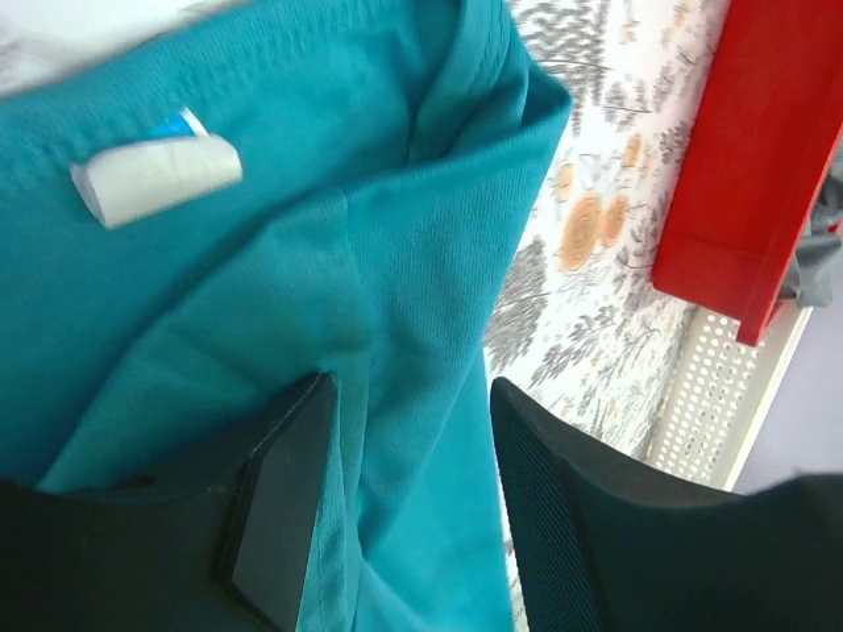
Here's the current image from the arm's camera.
Prompt: which way to nudge the arm for the red tray at (x=768, y=125), left or right
Response: That's right.

Prompt: To get my fingers lined up with the teal shirt at (x=393, y=125), which way and how far do I move sideways?
Response: About 0.4 centimeters to the left, I think.

Prompt: Give the along-axis distance from the fingertip plane to the red tray at (x=768, y=125).
Response: 19.8 centimeters.

Prompt: how far is the teal shirt at (x=393, y=125) in front of gripper along the direction its pointing
Response: I'd say 4.6 centimeters.

